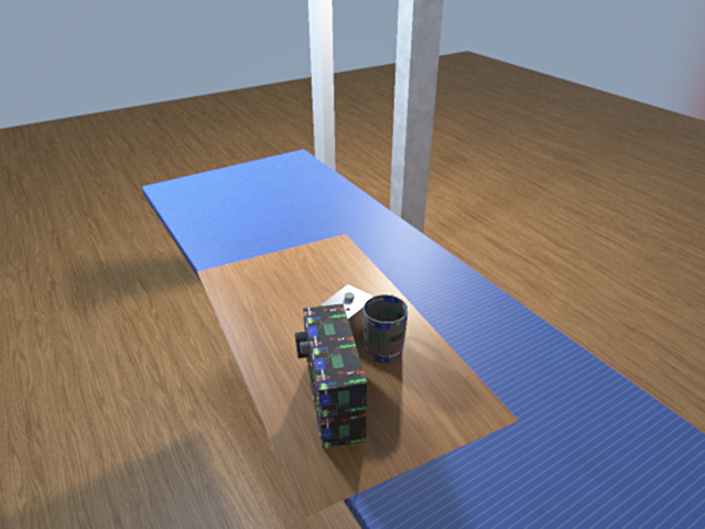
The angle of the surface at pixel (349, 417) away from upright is 0 degrees.
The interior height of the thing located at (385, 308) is 0.101 m.
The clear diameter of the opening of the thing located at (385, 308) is 0.082 m.
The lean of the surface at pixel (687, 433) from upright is 90 degrees.
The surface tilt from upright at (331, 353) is 90 degrees.
